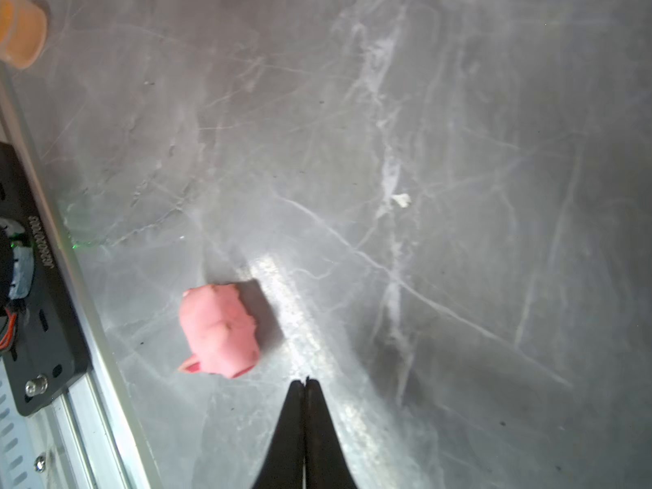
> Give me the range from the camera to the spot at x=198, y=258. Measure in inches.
Its depth is about 6.2 inches.
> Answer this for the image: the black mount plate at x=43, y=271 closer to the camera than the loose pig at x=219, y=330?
no
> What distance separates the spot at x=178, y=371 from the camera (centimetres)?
Looks like 15.7 centimetres.
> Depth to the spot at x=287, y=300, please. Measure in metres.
The spot at x=287, y=300 sits about 0.142 metres away.
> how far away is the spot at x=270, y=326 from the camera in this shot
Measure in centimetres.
It's about 14.4 centimetres away.
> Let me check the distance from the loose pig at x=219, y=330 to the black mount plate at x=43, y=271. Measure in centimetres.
Roughly 16.7 centimetres in a straight line.
